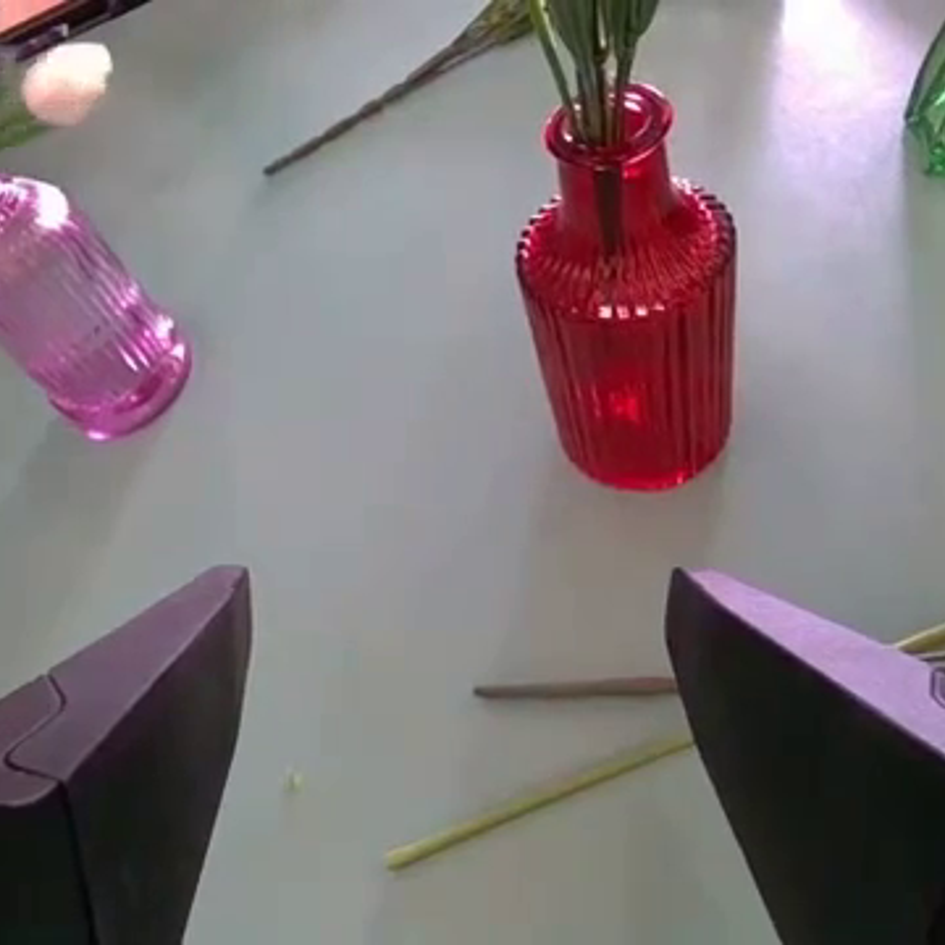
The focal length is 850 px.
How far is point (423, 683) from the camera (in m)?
0.276
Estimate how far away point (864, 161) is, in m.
0.337
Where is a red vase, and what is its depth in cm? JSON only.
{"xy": [628, 245], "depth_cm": 21.7}
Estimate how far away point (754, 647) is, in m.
0.086
